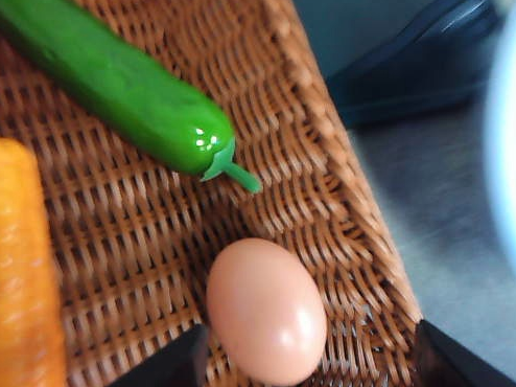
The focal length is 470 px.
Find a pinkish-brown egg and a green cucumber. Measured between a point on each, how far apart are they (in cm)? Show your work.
Pinkish-brown egg: pixel (265, 312), depth ≈ 17.6 cm
Green cucumber: pixel (107, 70), depth ≈ 17.6 cm
Gap across the image ≈ 10.7 cm
Depth gap = 17.6 − 17.6 = 0.0 cm
Distance = √(gap across the image² + depth gap²) = √(10.7² + 0.0²) = 10.7 cm
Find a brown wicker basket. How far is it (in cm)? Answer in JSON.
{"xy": [327, 169], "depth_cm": 19.8}
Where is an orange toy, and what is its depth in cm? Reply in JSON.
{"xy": [7, 305], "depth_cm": 13.2}
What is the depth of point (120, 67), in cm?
17.8
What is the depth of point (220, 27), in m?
0.207
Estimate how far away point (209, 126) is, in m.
0.183
